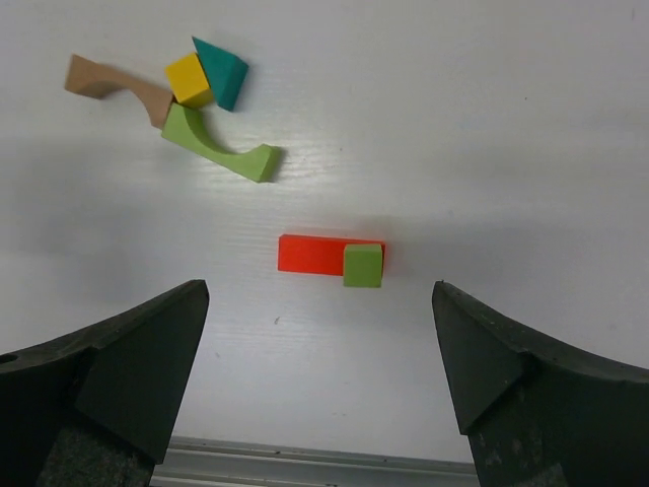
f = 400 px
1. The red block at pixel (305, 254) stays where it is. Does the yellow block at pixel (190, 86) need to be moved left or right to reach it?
Right.
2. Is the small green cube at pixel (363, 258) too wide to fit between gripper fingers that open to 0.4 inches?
Yes.
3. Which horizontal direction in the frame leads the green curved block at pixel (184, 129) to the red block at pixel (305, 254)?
Right.
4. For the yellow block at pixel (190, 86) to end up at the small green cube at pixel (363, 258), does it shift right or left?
Right.
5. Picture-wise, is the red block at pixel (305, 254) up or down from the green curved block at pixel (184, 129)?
Down.
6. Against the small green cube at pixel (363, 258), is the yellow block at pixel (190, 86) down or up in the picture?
Up.
